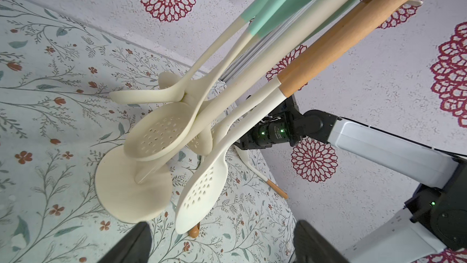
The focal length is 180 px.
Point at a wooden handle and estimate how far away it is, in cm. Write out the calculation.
Location: (370, 14)
Edge pixels: (341, 19), (359, 41)
Size in pixels = √((359 - 341)² + (41 - 19)²) = 28 px
True size ≈ 2.4 cm
Distance from the camera = focal length · true size / size in pixels = 180 · 2.4 / 28 = 15.4 cm
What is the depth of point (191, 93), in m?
0.243
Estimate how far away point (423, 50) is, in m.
0.554
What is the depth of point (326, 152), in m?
0.710
